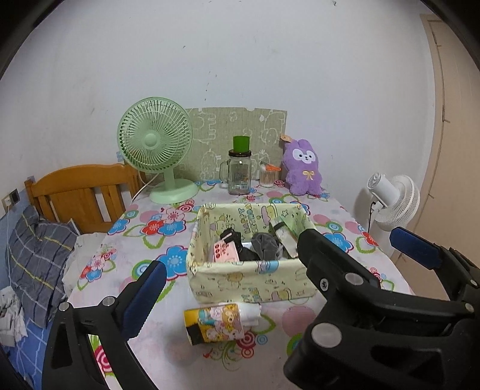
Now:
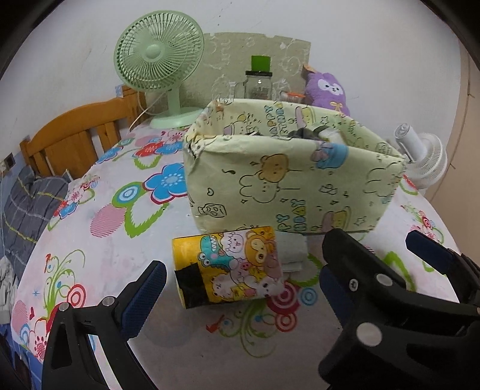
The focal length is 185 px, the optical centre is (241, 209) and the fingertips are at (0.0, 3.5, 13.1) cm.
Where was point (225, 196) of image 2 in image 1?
[210, 288]
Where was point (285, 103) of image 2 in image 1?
[253, 205]
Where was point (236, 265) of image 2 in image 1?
[218, 324]
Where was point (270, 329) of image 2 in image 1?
[238, 356]
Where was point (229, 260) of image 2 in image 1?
[214, 321]
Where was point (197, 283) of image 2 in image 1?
[198, 333]
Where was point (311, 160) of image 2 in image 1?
[255, 271]
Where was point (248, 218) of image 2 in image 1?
[224, 297]
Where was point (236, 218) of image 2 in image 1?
[217, 297]
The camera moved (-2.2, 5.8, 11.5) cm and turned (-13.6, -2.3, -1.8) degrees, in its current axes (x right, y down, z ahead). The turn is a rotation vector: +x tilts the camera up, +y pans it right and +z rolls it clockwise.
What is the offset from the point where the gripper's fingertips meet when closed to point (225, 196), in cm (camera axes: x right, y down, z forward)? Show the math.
Match in image 1: (210, 288)
Lens distortion: too large to triangulate
Estimated depth ≈ 13.5 cm
Right of the camera = (x − centre x) × depth ÷ focal length = (225 − 241) × 13.5 ÷ 185 = -1.2 cm
Down from the camera = (y − centre y) × depth ÷ focal length = (196 − 209) × 13.5 ÷ 185 = -0.9 cm
Offset = (right, down, depth) − fingertips = (-1.2, -0.9, 13.5) − (0.0, 3.5, 13.1) = (-1.2, -4.4, 0.4) cm
Between the fingers? no
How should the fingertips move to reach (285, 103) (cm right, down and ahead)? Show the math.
Match in image 1: (253, 205)
Lens distortion: too large to triangulate
Estimated depth ≈ 22.1 cm
Right of the camera ≈ 6.0 cm
Down from the camera ≈ -14.7 cm
Offset = (right, down, depth) − fingertips = (6.0, -14.7, 22.1) − (0.0, 3.5, 13.1) = (6.0, -18.2, 9.0) cm
Between the fingers? no
